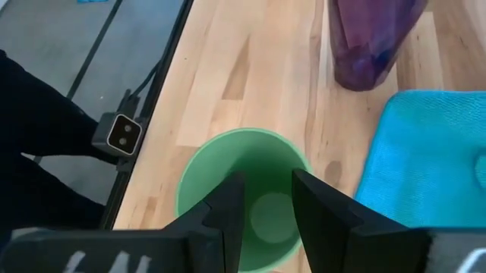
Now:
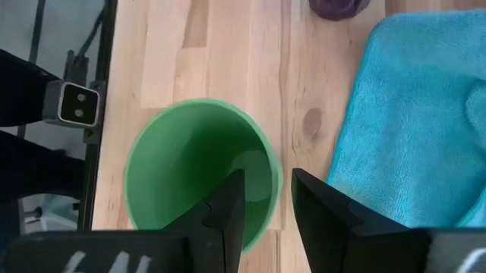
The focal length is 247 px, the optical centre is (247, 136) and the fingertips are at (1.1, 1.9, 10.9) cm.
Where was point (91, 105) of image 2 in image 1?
[133, 137]
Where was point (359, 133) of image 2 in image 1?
[378, 187]
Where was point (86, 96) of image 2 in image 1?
[132, 128]
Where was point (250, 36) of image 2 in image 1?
[282, 95]
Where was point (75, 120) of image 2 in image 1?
[118, 147]
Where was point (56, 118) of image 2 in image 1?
[105, 142]
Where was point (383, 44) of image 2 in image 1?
[398, 112]
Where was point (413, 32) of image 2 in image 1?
[424, 105]
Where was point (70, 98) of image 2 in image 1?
[119, 127]
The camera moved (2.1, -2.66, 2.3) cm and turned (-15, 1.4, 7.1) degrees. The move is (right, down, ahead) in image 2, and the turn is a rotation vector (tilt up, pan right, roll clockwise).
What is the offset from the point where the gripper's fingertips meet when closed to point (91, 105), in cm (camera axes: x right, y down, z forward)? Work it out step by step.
In image 1: (133, 137)
Lens distortion: small
With the camera's turn undone = (133, 137) rotated by (15, -1.4, -7.1) degrees = (119, 86)
Shift in x = 119 - 91 = 28 px
Pixels from centre = 119 - 247 = -128 px
Depth = (focal length * move right - pixels from centre * move ahead) / shift = (247 * 2.1 - (-128) * 2.3) / 28 = (518.7 - (-294.4)) / 28 = 813.1 / 28 = 29.0 cm
Right of the camera: about -18.6 cm
Down from the camera: about -3.7 cm
Offset = (right, down, depth) - fingertips = (-18.6, -3.7, 29.0) - (1.1, 1.9, 10.9) = (-19.7, -5.6, 18.1) cm
Between the fingers? no
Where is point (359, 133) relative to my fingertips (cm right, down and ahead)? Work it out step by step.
In image 1: (378, 187)
Lens distortion: small
With the camera's turn undone = (378, 187) rotated by (15, -1.4, -7.1) degrees = (370, 106)
Shift in y = 106 - 133 = -27 px
Pixels from centre = 106 - 136 = -30 px
Depth = (focal length * move down - pixels from centre * move ahead) / shift = (247 * (-2.66) - (-30) * 2.3) / (-27) = (-657.02 - (-69)) / (-27) = -588.02 / (-27) = 21.8 cm
Right of the camera = (x - centre x) * depth / focal length = (359 - 247) * 21.8 / 247 = 9.9 cm
Down from the camera = (y - centre y) * depth / focal length = (133 - 136) * 21.8 / 247 = -0.3 cm
Offset = (right, down, depth) - fingertips = (9.9, -0.3, 21.8) - (1.1, 1.9, 10.9) = (8.8, -2.2, 10.9) cm
Between the fingers? no
